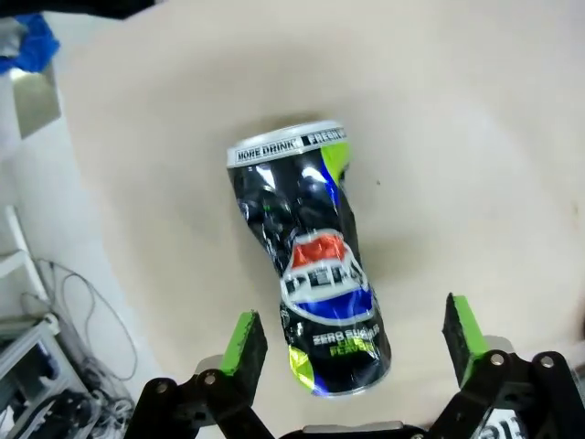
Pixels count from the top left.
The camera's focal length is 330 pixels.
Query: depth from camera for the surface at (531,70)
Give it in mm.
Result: 145 mm
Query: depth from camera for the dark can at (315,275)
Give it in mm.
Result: 137 mm
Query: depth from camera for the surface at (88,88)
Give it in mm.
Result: 165 mm
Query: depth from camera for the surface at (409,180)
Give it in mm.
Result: 171 mm
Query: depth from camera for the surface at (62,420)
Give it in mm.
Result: 1108 mm
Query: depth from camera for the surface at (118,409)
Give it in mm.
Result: 1423 mm
